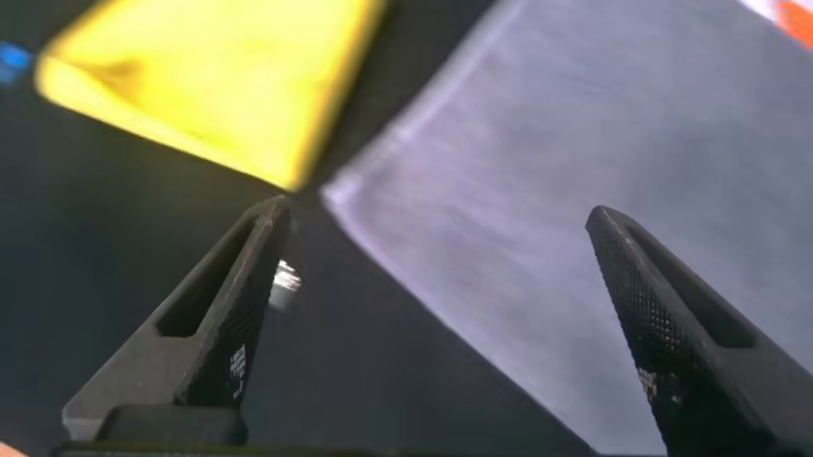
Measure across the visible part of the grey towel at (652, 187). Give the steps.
Physical size: about 24.1 cm
Opposite edges: (491, 362), (788, 40)
Size in the image = sqrt((788 - 491)^2 + (362 - 40)^2) = 438 px
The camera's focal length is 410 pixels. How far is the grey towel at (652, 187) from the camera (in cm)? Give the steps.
Distance from the camera = focal length * physical size / size in the image = 410 * 24.1 / 438 = 22.6 cm
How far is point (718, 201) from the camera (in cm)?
22.7
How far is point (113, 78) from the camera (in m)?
0.204
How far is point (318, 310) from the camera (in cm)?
25.1
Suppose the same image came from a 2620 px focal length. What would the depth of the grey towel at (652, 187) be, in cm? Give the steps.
Distance from the camera = focal length * physical size / size in the image = 2620 * 24.1 / 438 = 144.2 cm
